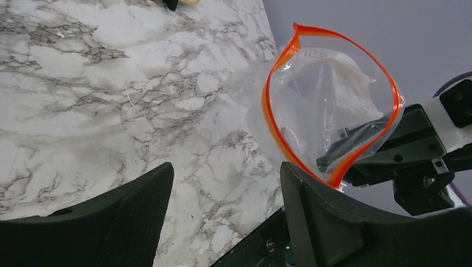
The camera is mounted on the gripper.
Looking at the image, is the limp bag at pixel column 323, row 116 situated on the gripper's left or right?

Right, I think.

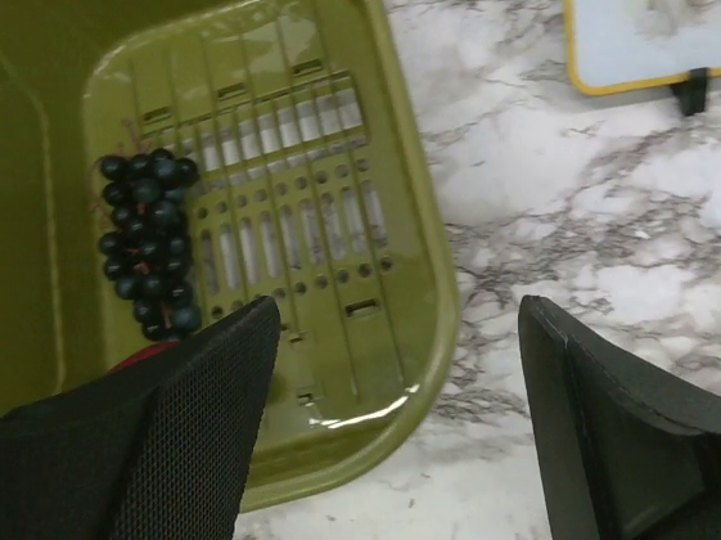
Looking at the image, is the olive-green bin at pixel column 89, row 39 situated on the gripper's left or right?

Left, I think.

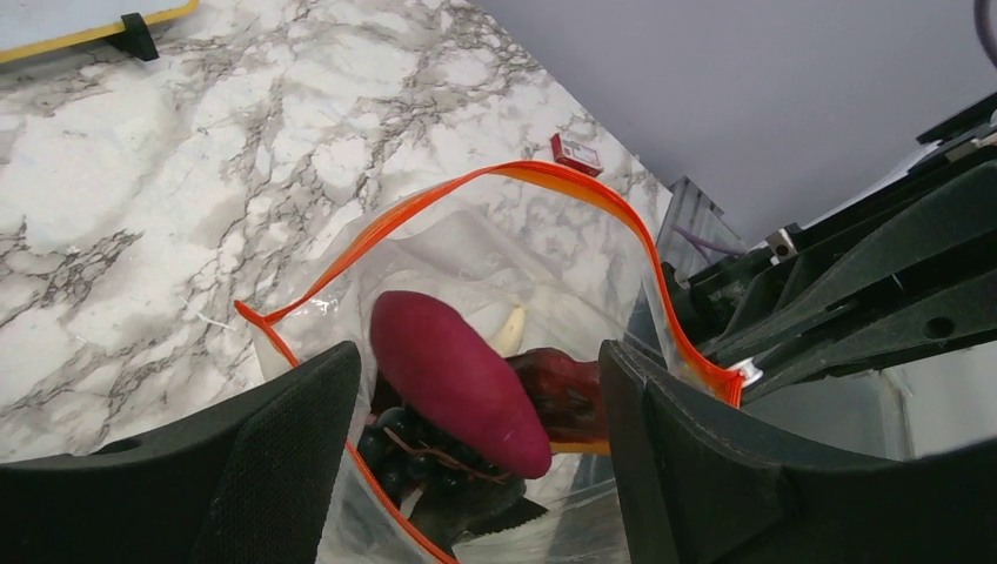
Looking at the image, is the board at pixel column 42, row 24 situated on the gripper's left or right?

Left, I think.

